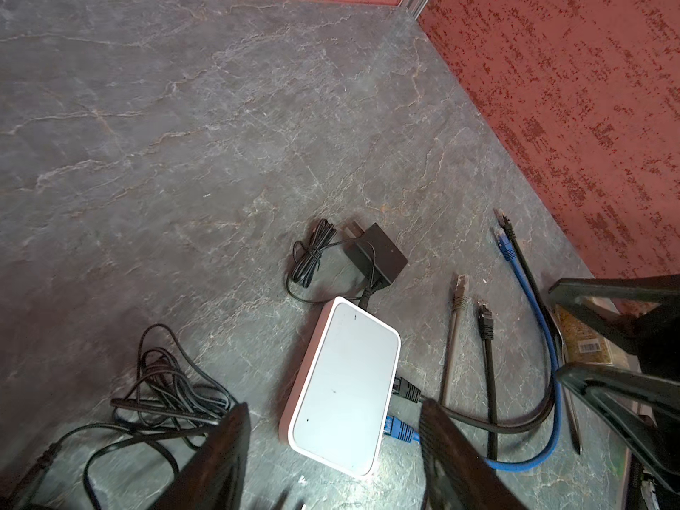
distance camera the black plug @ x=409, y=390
~26.0 cm
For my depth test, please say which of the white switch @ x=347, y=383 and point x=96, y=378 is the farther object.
The white switch @ x=347, y=383
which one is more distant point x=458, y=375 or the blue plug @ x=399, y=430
Point x=458, y=375
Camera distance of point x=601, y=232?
~54.3 cm
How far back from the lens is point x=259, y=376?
~20.7 cm
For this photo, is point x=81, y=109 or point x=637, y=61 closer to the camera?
Point x=81, y=109
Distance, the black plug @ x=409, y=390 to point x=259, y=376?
~13.5 cm
